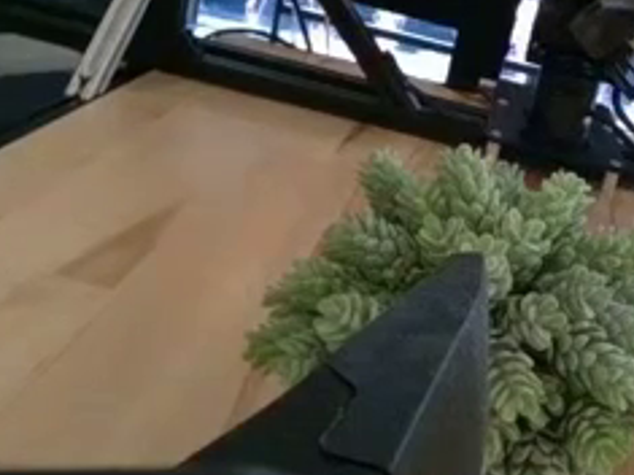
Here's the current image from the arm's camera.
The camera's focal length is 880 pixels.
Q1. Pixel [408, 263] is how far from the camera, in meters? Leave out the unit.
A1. 0.295

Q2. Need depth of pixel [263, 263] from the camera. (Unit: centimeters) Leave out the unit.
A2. 52.3

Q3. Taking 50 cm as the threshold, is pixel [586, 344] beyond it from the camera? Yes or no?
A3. no

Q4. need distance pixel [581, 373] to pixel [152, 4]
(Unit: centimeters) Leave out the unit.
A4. 60.7

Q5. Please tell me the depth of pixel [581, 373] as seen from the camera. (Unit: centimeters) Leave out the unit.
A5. 26.8

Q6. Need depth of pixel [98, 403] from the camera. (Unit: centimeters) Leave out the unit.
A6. 39.7

